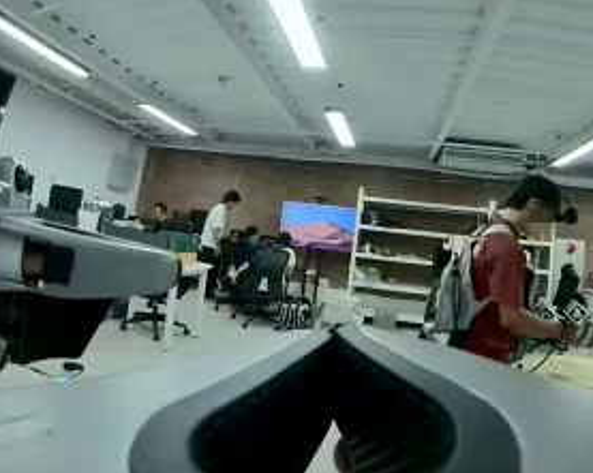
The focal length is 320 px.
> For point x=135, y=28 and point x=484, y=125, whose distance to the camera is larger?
point x=484, y=125
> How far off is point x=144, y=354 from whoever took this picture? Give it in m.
2.77 meters
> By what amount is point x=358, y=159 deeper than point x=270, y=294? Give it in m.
0.77 meters
